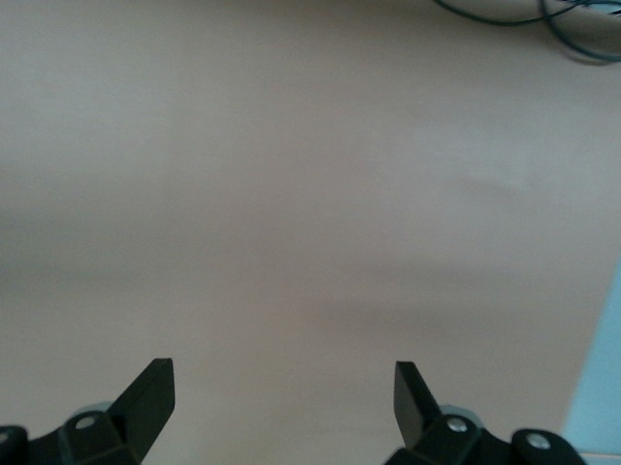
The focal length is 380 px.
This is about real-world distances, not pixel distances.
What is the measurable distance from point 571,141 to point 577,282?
238mm

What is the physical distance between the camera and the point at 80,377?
57.6 cm

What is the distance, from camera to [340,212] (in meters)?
0.573

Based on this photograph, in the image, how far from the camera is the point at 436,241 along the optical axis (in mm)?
597

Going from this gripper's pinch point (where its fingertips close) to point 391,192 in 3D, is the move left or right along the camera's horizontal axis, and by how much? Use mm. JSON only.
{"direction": "right", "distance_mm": 131}

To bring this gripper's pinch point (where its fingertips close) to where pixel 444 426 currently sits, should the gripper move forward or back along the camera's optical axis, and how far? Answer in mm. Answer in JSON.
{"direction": "back", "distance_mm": 60}

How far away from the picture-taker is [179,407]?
1.971 feet

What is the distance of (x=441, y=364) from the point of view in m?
0.636

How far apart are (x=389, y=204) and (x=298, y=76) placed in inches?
9.15

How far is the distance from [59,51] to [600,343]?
0.971 meters

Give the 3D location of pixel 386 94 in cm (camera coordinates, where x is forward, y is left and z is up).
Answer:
(55.0, -10.8, 20.6)

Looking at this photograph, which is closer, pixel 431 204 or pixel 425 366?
pixel 431 204

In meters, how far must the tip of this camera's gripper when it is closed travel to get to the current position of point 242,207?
0.416

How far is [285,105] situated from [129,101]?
21.6 cm

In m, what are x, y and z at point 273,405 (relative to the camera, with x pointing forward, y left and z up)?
(0.617, 0.066, -0.283)

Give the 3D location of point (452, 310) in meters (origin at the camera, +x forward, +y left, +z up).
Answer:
(0.621, -0.232, -0.127)

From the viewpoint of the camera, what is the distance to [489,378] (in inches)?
25.60

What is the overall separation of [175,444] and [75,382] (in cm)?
18.7

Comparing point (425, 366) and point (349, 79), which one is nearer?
point (349, 79)

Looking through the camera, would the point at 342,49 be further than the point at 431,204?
No

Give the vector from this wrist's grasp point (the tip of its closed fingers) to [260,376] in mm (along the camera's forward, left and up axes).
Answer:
(442, 74, -171)

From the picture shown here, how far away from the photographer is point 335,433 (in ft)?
2.091

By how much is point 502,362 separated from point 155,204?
626 millimetres

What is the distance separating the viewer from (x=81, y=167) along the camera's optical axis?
0.524 m

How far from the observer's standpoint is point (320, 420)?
2.068ft
